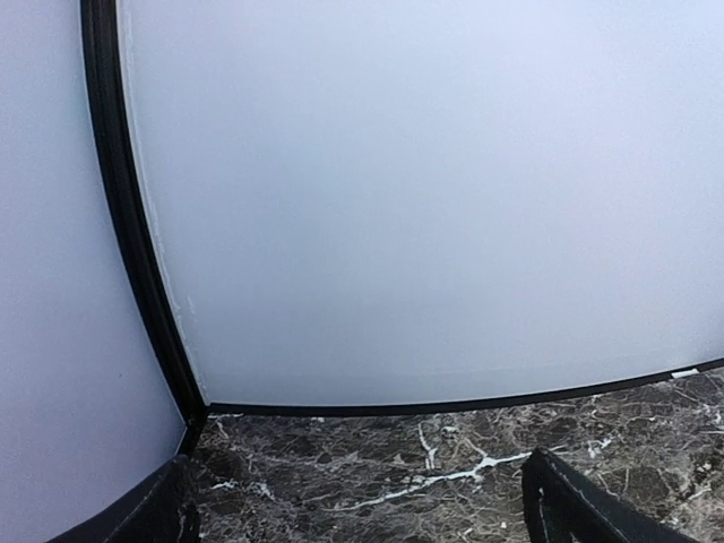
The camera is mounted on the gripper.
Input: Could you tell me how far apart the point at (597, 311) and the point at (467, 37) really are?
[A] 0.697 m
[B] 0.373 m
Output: [B]
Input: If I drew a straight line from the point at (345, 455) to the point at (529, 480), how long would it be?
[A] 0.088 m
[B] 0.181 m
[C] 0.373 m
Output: [C]
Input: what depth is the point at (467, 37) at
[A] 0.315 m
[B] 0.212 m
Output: [A]
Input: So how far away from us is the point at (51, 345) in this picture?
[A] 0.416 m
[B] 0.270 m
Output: [B]
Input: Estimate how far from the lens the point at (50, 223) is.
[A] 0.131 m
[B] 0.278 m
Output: [B]
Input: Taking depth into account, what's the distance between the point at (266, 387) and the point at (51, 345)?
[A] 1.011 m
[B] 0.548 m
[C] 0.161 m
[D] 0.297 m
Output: [D]
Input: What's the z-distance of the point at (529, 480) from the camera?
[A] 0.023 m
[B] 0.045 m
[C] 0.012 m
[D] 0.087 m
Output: [D]
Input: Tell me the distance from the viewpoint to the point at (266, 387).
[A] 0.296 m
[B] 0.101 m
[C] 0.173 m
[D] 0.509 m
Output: [D]
